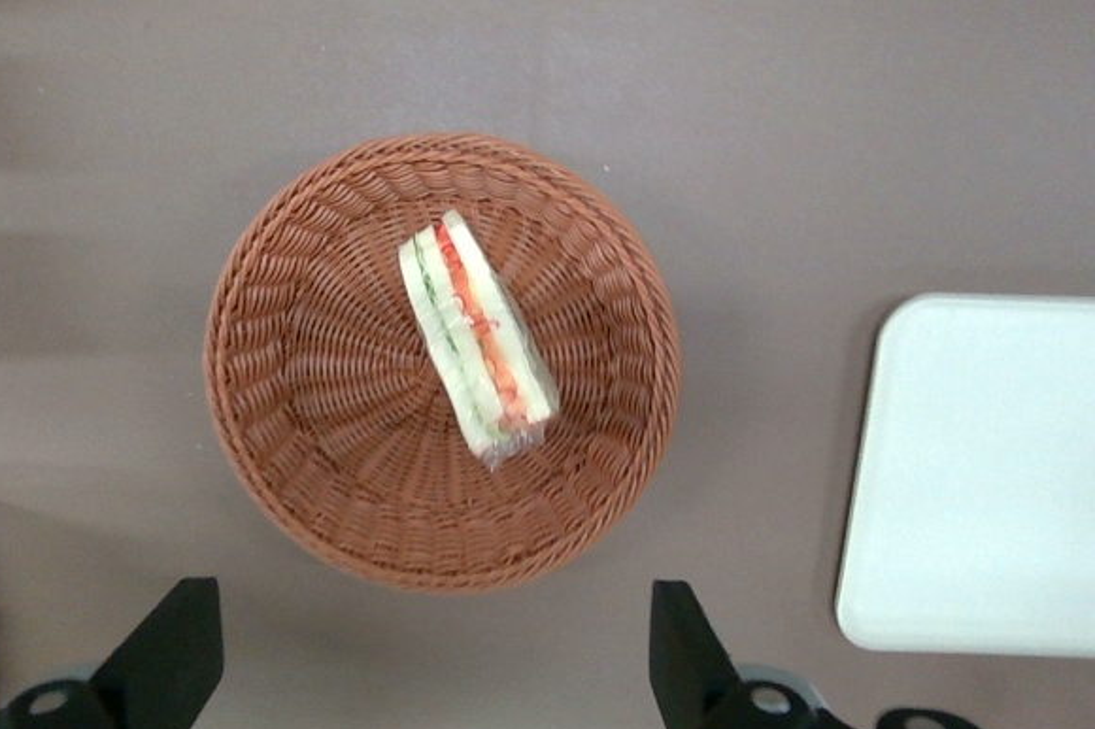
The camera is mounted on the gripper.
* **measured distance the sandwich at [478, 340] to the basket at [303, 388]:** 16.0 centimetres
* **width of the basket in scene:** 29.2 centimetres
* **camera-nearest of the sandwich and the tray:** the sandwich
